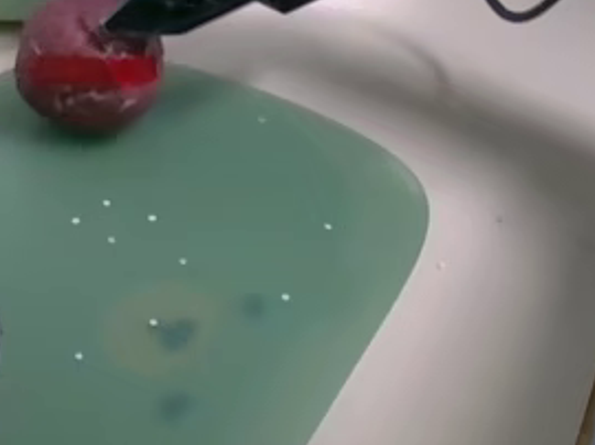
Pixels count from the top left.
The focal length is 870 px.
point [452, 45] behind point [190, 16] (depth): 5.9 inches
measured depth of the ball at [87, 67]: 12.9 inches
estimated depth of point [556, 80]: 19.0 inches
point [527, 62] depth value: 19.5 inches
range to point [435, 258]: 13.4 inches
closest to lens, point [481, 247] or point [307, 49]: point [481, 247]
